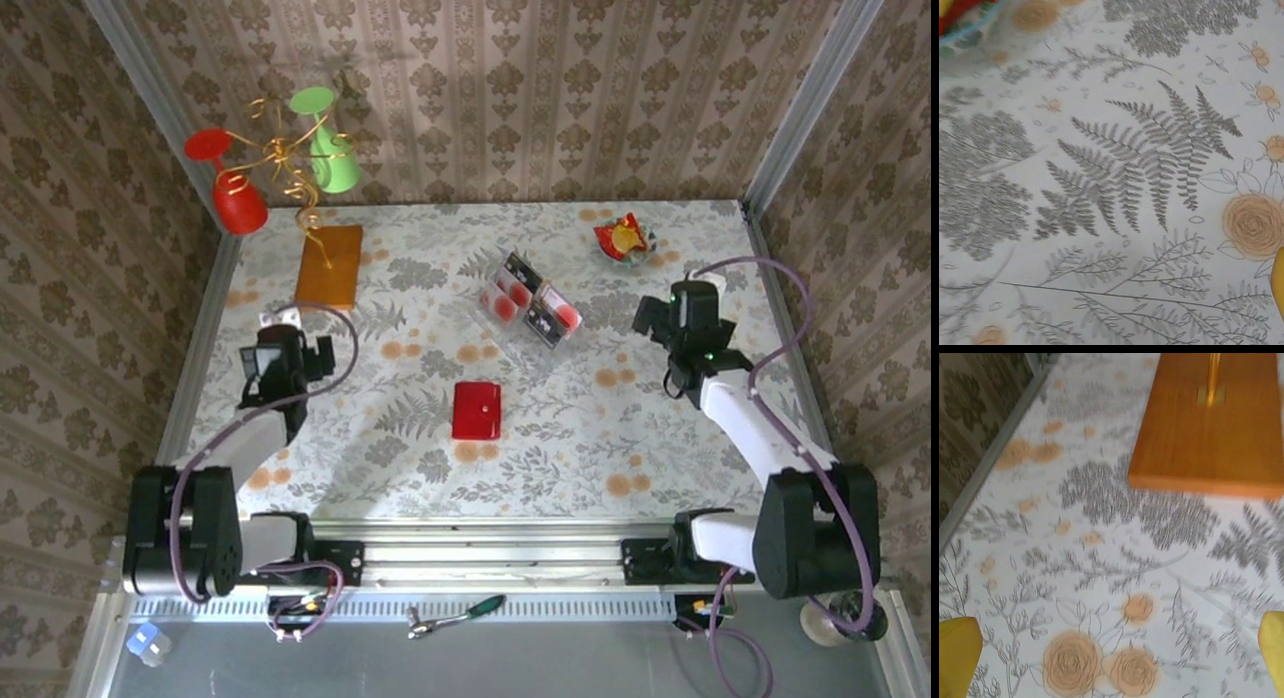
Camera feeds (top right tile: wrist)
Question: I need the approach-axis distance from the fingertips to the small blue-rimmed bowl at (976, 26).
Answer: Roughly 7.8 in.

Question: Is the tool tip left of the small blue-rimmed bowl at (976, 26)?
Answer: No.

